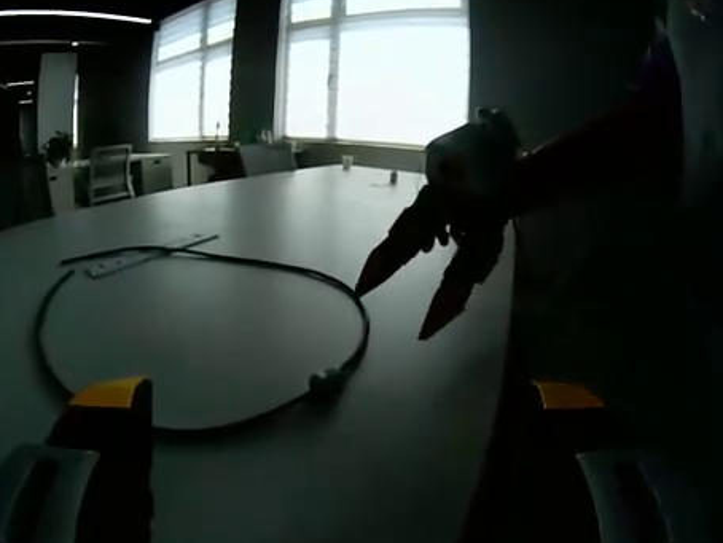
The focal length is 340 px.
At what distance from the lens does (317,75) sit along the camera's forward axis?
2.658 metres

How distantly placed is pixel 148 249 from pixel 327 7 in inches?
116.30

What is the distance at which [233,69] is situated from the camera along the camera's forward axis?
9.675ft

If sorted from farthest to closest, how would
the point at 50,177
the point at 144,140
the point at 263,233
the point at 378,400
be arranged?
the point at 144,140
the point at 50,177
the point at 263,233
the point at 378,400

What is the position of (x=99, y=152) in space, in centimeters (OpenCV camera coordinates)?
(-250.1, -108.6, 235.8)

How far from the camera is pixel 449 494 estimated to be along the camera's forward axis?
0.194m

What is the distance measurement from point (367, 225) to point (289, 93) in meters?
2.672

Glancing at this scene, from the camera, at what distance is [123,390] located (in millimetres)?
82

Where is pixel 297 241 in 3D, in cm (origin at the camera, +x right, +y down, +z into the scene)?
(-13.0, -6.1, 67.2)

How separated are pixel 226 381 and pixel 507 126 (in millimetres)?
343

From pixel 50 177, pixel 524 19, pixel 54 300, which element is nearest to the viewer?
pixel 54 300

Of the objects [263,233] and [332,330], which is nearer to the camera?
[332,330]

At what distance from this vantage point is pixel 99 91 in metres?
4.148

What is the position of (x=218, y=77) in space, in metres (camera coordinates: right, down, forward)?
(-1.630, -2.224, 3.170)

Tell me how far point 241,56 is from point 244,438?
3722 millimetres

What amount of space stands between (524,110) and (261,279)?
7.246 feet

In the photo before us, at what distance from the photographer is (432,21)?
2.044 meters

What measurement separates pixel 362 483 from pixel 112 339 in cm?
30.5

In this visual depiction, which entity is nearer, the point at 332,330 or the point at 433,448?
the point at 433,448

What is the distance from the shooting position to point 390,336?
382 mm

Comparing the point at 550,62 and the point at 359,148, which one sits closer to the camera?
the point at 550,62

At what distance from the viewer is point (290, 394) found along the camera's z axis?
0.926 feet

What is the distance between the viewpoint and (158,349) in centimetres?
30.6
